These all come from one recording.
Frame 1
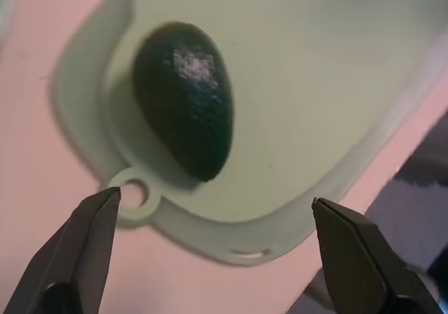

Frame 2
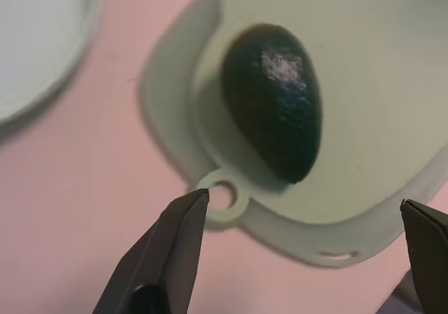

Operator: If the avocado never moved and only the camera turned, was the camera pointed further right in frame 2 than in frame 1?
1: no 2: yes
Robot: 1
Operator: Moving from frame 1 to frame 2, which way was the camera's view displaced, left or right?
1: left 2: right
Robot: 1
